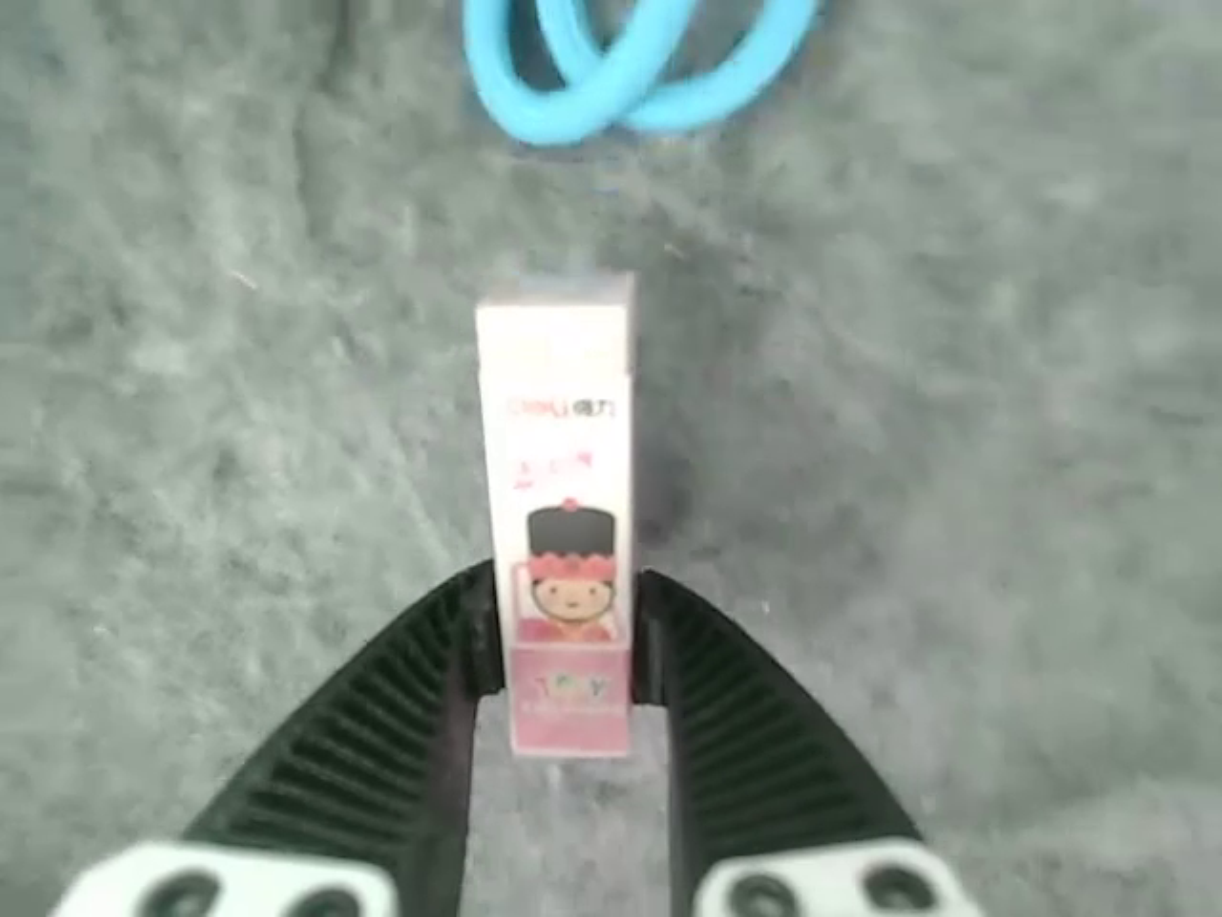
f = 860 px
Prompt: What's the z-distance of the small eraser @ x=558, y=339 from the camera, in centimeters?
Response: About 9.9 cm.

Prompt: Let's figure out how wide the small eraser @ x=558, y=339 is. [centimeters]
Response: About 1.8 cm.

